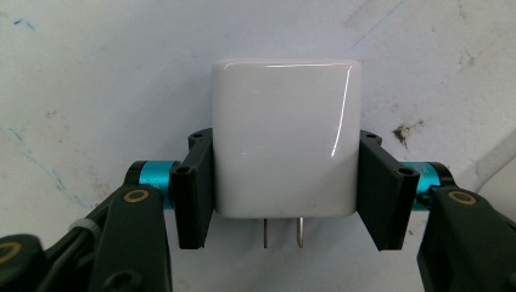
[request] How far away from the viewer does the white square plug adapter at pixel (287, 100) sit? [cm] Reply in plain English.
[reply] Relative to the camera, the white square plug adapter at pixel (287, 100) sits at a depth of 7.6 cm.
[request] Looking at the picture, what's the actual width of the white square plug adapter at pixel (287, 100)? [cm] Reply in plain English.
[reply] The white square plug adapter at pixel (287, 100) is roughly 4.3 cm across.
